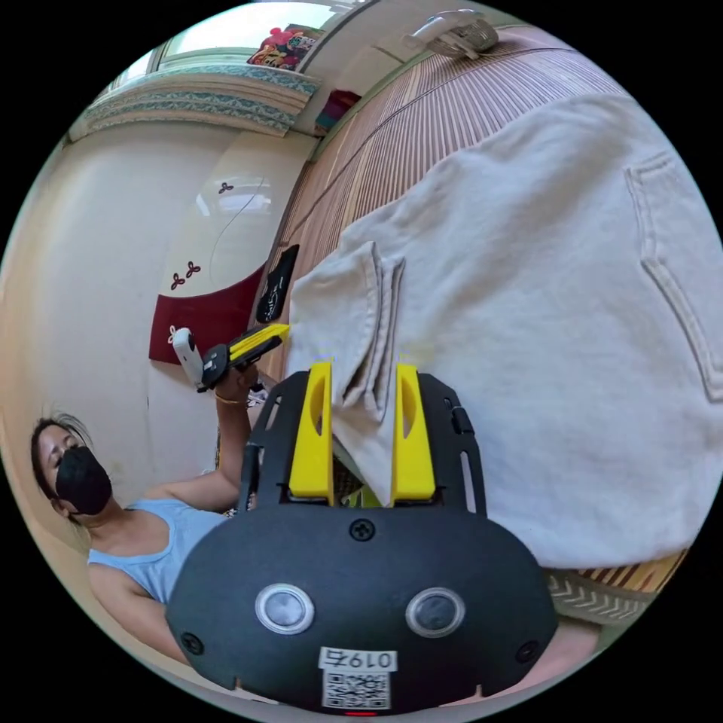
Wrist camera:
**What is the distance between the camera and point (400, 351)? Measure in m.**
0.277

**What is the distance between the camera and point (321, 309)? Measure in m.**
0.421

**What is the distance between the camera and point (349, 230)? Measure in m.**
0.354

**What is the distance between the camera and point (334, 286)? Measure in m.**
0.353

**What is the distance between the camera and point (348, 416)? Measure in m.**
0.351

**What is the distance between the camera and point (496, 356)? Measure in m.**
0.162

